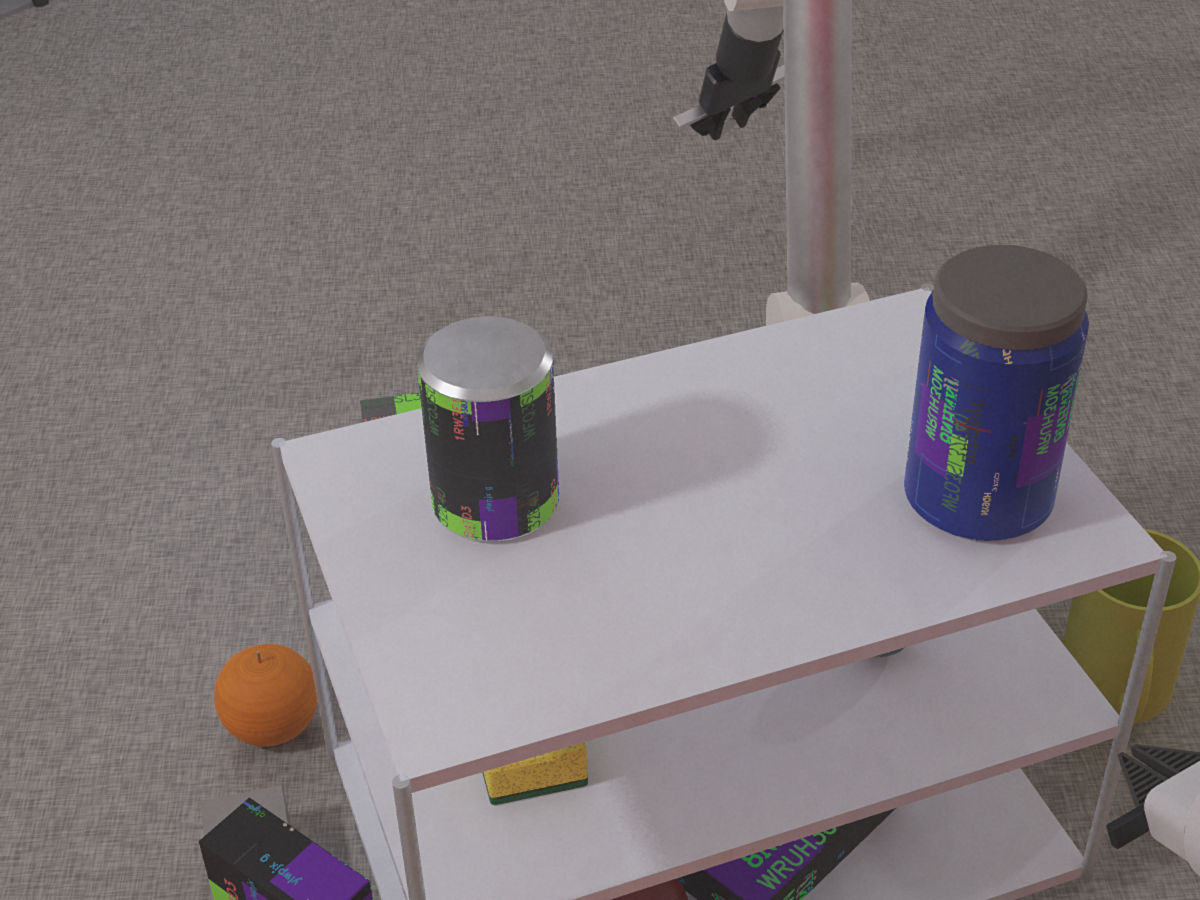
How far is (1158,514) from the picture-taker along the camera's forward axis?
144.9cm

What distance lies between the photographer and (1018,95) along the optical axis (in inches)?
77.75

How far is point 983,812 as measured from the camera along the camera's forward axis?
3.966ft

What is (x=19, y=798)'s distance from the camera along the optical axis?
124.8 centimetres

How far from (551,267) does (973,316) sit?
860 millimetres

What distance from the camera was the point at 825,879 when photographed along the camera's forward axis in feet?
3.837

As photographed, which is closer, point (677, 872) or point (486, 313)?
point (677, 872)

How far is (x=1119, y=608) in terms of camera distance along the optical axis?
3.985ft

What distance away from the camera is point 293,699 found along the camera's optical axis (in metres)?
1.245

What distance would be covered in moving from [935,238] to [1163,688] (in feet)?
2.058

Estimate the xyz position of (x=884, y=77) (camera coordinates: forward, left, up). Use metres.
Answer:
(2.012, -0.321, 0.420)

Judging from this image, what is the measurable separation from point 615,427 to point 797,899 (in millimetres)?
331

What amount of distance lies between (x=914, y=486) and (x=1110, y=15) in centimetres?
130.1

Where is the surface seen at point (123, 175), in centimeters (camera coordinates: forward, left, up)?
(188.2, 50.2, 28.9)

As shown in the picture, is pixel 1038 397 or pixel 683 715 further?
pixel 683 715

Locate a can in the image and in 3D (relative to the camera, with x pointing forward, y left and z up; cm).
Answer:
(490, 427), at (95.4, 5.9, 1.2)

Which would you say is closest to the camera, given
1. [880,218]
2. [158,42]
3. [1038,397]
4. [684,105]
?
[1038,397]

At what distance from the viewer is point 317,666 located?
47.48 inches
